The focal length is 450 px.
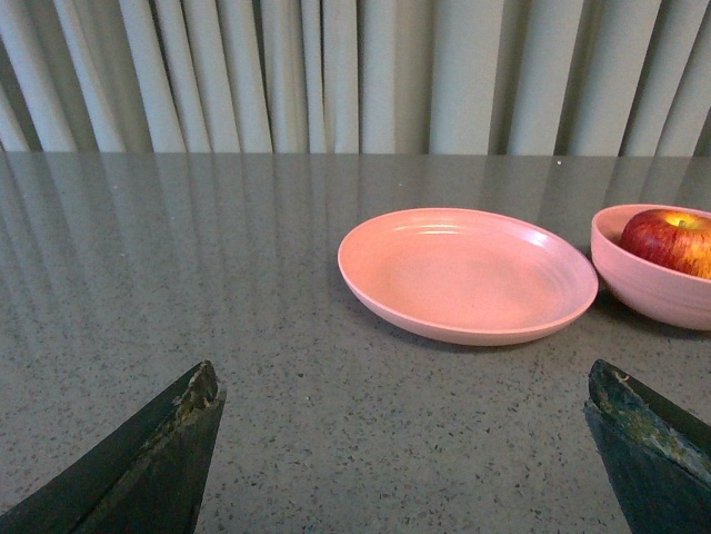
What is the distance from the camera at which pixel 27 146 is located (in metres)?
0.722

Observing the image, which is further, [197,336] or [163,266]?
[163,266]

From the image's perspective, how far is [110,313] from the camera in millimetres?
326

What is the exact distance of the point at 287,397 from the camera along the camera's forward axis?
25.2cm

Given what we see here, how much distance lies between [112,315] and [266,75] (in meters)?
0.482

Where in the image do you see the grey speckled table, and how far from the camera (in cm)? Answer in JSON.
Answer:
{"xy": [222, 334], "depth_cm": 30.5}

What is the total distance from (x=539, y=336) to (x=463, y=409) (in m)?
0.070

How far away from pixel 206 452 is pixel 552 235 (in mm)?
356

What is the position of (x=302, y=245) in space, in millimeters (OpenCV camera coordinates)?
(-50, -27, 426)

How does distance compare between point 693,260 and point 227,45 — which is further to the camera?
point 227,45

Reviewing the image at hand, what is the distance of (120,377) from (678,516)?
27.7 cm

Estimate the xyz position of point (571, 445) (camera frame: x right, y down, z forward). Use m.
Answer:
(0.111, 0.088, 0.225)

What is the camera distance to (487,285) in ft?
1.160

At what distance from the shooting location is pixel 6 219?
48.2 cm

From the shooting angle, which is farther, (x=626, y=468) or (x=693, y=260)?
(x=693, y=260)

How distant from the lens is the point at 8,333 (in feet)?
0.996

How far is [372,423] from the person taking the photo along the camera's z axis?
0.777ft

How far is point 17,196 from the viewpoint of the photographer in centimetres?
54.6
